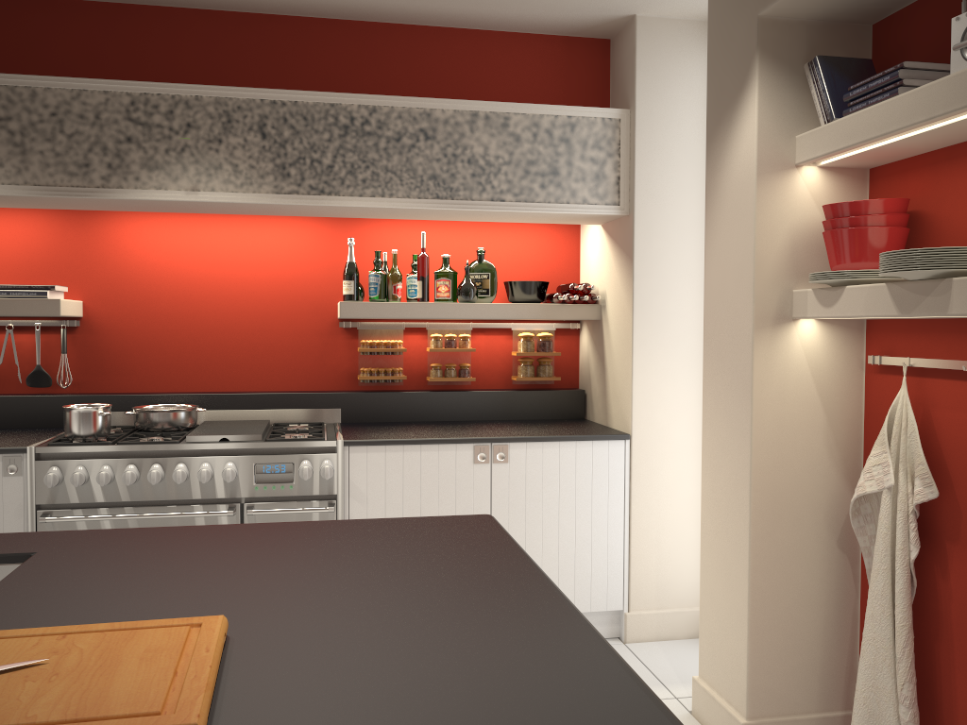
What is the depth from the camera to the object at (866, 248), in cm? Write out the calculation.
Edges: (824, 243), (907, 239)
Actual size across the line of sight ~ 27.1 cm
Size in pixels = sqrt((907 - 824)**2 + (243 - 239)**2) = 83 px
Focal length ~ 840 px
Distance = focal length * actual size / size in pixels = 840 * 27.1 / 83 = 274.3 cm
